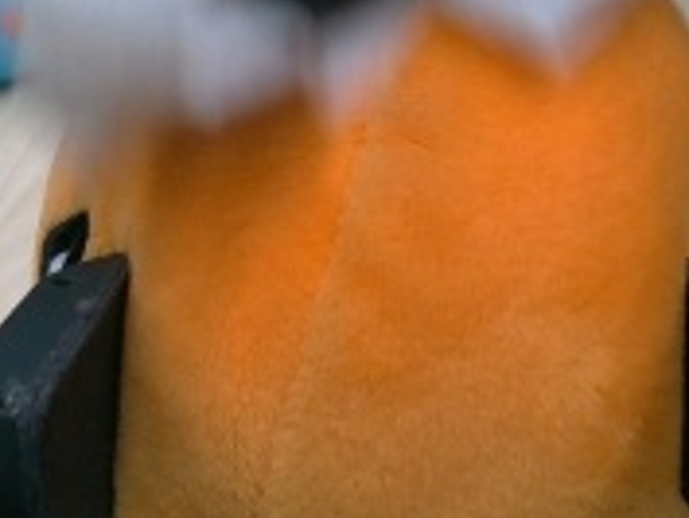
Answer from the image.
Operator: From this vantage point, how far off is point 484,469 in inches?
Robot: 3.0
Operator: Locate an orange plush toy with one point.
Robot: 391,375
